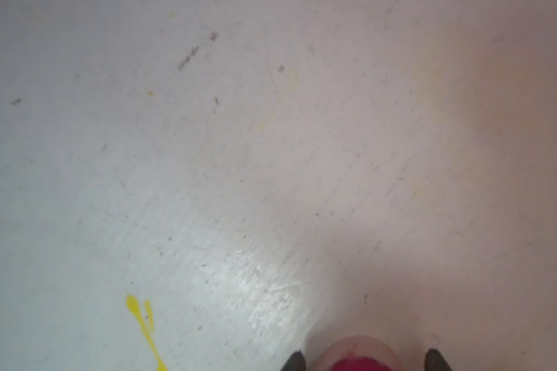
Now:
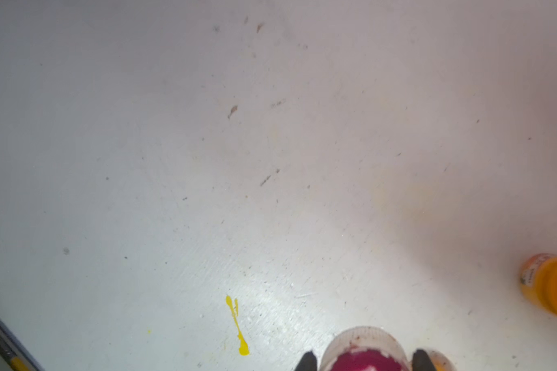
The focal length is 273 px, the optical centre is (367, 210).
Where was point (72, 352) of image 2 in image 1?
out of view
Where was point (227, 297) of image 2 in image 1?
[130, 297]
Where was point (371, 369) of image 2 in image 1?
moved
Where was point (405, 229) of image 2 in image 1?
[479, 150]
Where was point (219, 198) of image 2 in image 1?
[90, 99]
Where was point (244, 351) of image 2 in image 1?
out of view
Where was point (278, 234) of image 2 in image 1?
[224, 169]
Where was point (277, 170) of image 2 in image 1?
[211, 34]
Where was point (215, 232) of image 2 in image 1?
[89, 169]
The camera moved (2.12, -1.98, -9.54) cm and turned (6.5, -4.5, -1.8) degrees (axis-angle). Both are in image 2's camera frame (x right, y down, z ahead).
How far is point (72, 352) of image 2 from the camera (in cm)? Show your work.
In image 1: out of view, so can't triangulate
Estimated depth ≈ 20.5 cm
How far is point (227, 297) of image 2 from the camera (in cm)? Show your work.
In image 1: (130, 297)
Lens distortion: small, but non-square pixels can throw off triangulation
Estimated depth ≈ 19.7 cm
